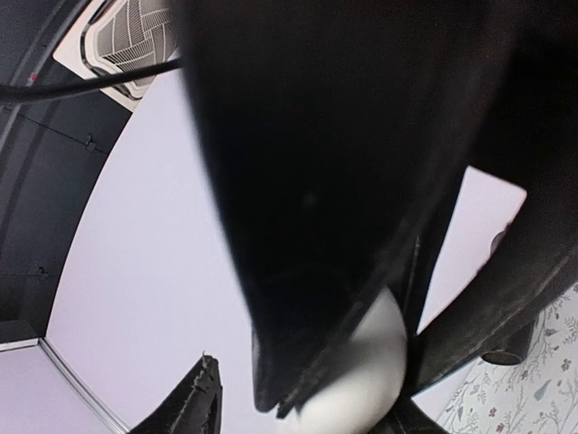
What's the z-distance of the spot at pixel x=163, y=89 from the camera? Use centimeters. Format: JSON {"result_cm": 70.2}
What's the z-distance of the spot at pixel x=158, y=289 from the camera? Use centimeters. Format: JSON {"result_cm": 62.3}
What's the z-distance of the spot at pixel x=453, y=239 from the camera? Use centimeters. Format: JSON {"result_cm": 50.3}
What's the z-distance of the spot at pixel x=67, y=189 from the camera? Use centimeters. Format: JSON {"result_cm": 233.6}
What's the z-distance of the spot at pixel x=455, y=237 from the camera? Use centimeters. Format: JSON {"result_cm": 50.2}
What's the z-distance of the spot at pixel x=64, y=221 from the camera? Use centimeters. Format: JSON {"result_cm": 237.9}
